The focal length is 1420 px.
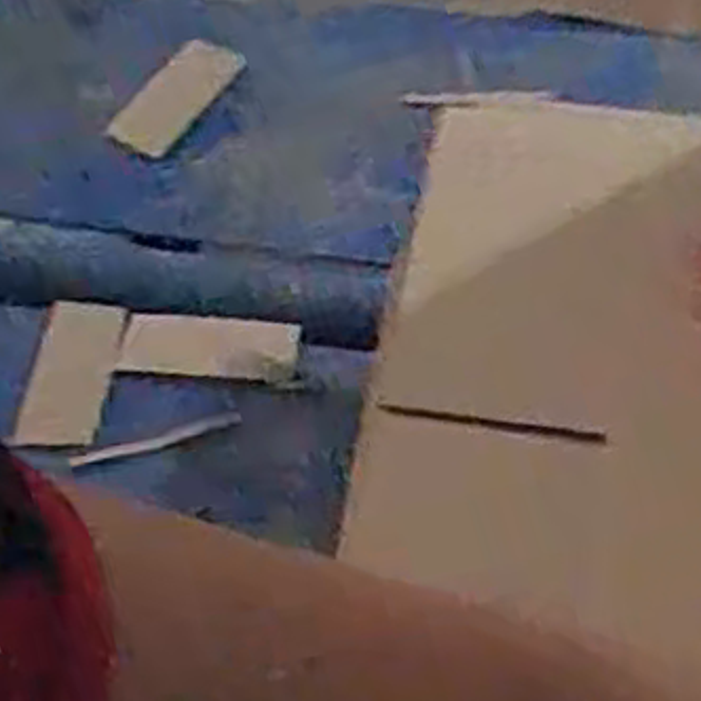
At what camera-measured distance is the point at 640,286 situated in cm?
51.5

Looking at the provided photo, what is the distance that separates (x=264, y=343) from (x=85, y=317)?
91 millimetres

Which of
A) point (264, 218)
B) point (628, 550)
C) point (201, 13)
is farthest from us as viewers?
point (201, 13)

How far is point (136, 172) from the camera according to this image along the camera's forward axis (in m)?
0.756

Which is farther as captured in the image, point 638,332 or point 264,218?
point 264,218

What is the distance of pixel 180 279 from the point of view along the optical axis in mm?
715

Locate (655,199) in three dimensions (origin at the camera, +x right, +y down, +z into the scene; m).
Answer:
(0.112, -0.055, 0.532)

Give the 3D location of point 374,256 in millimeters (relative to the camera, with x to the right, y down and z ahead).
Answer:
(12, -46, 706)

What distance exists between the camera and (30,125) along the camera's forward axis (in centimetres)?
76.9

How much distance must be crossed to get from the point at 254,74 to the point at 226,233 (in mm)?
105

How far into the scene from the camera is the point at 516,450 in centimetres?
49.5

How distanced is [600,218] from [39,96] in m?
0.367

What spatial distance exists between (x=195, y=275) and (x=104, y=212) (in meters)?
0.068

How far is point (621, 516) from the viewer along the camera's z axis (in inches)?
19.65

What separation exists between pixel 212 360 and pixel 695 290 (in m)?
0.254

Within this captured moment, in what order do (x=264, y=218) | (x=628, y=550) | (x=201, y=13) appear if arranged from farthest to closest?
(x=201, y=13) > (x=264, y=218) > (x=628, y=550)

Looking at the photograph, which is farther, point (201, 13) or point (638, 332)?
point (201, 13)

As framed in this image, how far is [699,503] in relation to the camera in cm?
49.6

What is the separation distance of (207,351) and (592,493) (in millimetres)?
245

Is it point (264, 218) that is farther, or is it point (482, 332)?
point (264, 218)

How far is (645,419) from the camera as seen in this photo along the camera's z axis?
1.633ft

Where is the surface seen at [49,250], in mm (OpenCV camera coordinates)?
(-154, -51, 732)

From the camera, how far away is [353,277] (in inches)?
27.64
